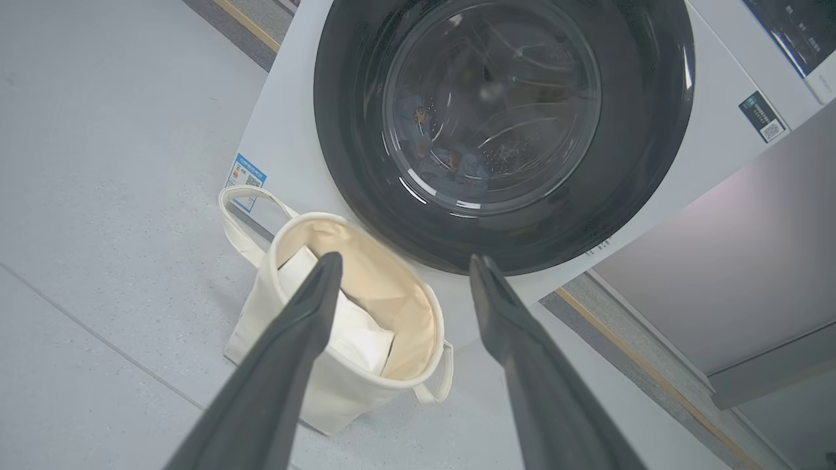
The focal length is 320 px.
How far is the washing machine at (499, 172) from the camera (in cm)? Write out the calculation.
Real span ≈ 82.4 cm
Endpoints: (230, 172), (733, 172)
Apparent span = 733 - 230 = 503 px
Distance = focal length × real span / apparent span = 320 × 82.4 / 503 = 52.4 cm
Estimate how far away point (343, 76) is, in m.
0.456
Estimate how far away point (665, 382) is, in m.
1.351
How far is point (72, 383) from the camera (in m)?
0.375
